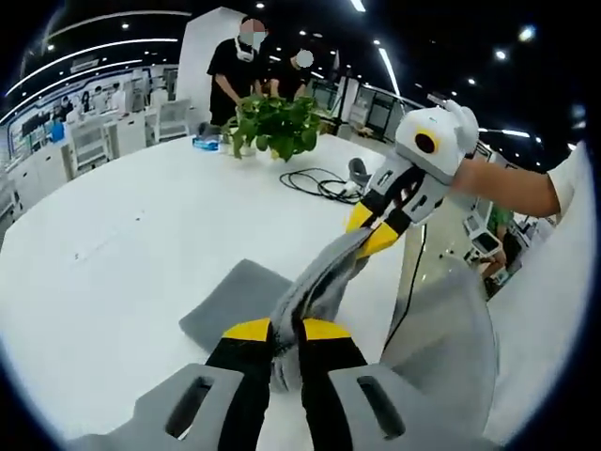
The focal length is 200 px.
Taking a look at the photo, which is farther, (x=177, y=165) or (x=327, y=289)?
(x=177, y=165)

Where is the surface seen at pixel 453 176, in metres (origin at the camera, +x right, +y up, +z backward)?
(0.170, 0.057, -0.158)

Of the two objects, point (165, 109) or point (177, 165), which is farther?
point (165, 109)

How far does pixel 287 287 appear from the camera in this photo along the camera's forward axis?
349 millimetres

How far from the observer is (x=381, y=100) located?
521.9 centimetres

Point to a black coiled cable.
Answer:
(315, 179)

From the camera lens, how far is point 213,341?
239 millimetres

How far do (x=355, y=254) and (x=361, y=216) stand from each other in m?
0.046

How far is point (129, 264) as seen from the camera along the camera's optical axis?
0.289 meters

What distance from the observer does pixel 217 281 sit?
32.3cm

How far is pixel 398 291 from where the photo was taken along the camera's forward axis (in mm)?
396

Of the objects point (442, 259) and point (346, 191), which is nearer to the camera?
point (346, 191)

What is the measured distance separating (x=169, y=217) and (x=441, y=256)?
104.70 inches

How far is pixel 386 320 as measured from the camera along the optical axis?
322 millimetres

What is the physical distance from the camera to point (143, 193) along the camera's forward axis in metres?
0.471

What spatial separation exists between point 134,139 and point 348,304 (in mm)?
2827

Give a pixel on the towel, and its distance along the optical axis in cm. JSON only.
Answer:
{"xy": [334, 265], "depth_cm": 15.0}

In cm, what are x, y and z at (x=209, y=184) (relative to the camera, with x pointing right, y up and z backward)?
(-26.3, 13.9, -57.2)

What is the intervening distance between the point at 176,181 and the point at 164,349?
51.9 centimetres

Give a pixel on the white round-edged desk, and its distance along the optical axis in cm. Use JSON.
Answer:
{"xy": [140, 234], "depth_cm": 35.5}
